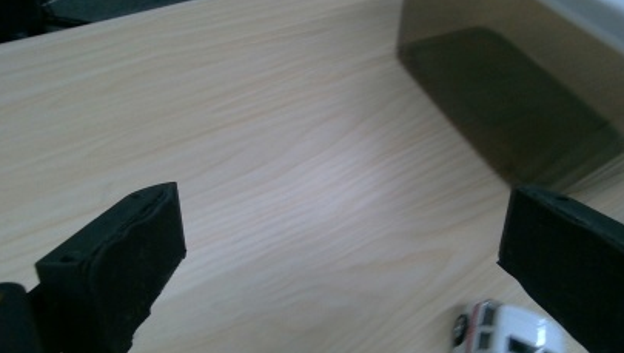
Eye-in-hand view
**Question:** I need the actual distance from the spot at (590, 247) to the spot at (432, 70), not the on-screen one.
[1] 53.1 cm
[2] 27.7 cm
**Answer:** 2

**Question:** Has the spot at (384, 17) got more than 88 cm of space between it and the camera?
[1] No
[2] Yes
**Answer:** 1

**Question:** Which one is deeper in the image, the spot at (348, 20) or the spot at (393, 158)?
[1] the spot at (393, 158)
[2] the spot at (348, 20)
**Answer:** 2

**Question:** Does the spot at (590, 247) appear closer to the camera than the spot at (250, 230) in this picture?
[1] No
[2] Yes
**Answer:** 2

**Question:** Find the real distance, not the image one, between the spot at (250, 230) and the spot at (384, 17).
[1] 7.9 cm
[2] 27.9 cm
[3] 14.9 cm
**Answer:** 2

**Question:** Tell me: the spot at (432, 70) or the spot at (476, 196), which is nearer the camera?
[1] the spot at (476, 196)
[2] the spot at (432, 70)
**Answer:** 1

